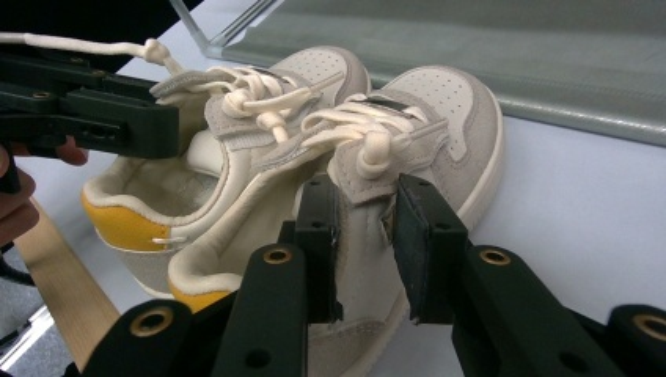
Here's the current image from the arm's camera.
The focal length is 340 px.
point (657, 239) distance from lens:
13.1 centimetres
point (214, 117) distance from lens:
13.6 centimetres
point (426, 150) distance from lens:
11.7 centimetres
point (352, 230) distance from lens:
9.2 centimetres
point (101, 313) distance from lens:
19.5 centimetres
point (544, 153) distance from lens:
16.7 centimetres
